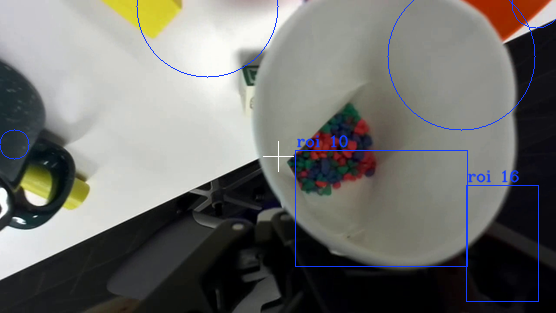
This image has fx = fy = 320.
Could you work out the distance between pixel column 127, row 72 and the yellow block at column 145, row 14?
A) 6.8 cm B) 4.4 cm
A
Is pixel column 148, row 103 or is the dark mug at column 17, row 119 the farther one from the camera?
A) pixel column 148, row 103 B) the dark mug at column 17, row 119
A
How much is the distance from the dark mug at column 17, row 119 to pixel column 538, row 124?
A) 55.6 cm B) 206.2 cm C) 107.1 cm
B
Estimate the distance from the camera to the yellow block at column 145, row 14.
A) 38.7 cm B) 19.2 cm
B
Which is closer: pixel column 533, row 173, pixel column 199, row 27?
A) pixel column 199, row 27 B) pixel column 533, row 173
A
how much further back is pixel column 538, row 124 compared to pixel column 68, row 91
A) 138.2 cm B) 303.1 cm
A
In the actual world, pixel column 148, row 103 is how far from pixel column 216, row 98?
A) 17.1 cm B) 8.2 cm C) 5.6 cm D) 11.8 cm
C
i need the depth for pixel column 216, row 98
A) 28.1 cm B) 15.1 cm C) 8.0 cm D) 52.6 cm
A
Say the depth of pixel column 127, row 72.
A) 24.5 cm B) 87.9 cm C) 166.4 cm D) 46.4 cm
A
